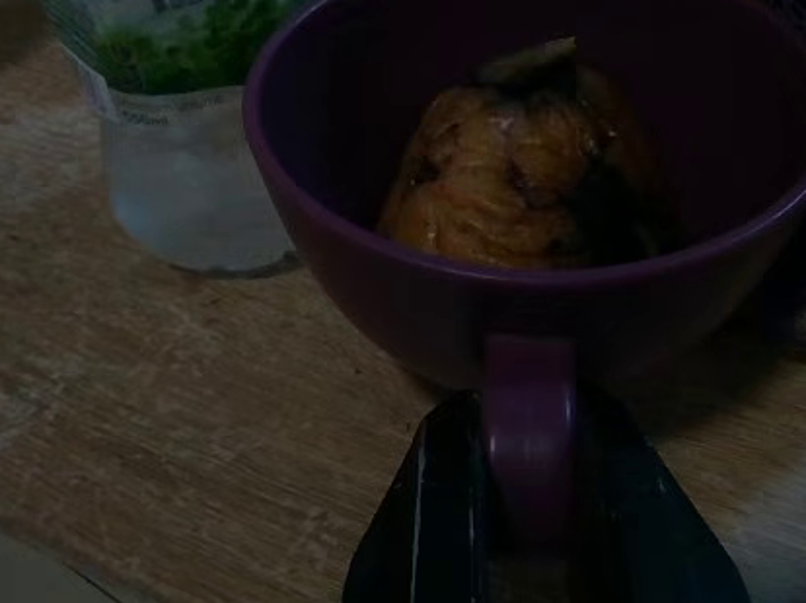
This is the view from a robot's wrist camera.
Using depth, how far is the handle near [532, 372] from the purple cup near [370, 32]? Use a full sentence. The real-world distance between the handle near [532, 372] and the purple cup near [370, 32] is approximately 8.8 cm.
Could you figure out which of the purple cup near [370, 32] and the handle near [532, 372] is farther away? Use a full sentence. Of the purple cup near [370, 32] and the handle near [532, 372], the more remote from the camera is the purple cup.
